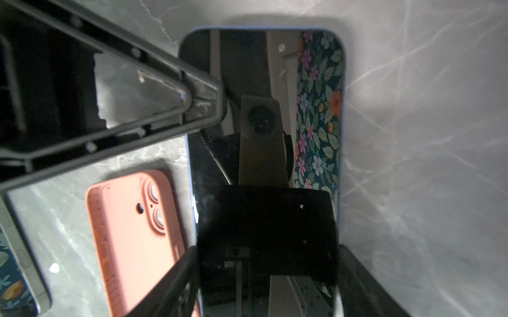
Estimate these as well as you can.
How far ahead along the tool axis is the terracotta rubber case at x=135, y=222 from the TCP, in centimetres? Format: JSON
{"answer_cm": 3.8}

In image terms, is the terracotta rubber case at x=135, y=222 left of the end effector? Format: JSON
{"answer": true}

